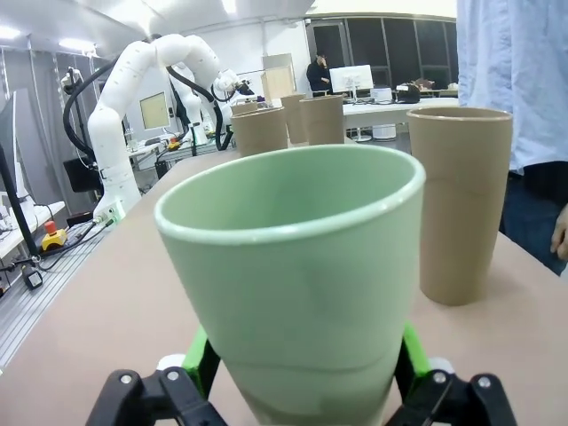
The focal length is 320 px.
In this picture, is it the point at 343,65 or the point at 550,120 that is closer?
the point at 550,120

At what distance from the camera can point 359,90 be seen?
205.39 inches

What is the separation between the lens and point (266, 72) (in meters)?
2.31

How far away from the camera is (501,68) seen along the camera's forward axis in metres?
0.43

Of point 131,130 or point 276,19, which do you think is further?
point 276,19

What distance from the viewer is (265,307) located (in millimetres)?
67

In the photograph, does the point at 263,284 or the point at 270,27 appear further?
the point at 270,27

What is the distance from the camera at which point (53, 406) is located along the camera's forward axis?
19.4 cm

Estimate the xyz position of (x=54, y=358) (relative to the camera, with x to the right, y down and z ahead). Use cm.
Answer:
(-24.2, 14.2, 25.1)

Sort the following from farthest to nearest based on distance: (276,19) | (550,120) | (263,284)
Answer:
1. (276,19)
2. (550,120)
3. (263,284)

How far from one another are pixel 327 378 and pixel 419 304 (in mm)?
215

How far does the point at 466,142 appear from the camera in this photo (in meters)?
0.18

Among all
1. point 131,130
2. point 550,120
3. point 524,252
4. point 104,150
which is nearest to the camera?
point 524,252

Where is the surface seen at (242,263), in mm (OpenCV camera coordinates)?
(-8, 8, 62)

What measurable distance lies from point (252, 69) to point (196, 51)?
5562 mm

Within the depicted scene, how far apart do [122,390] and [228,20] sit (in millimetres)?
6601

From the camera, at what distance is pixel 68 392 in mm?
211

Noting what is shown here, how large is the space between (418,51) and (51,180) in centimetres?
734.1

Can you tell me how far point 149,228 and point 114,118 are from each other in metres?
0.52

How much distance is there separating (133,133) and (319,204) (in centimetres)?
395.3

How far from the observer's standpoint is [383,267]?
0.221ft

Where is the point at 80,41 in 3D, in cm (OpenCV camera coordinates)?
(-326.6, -292.9, 373.5)

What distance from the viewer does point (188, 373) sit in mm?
91
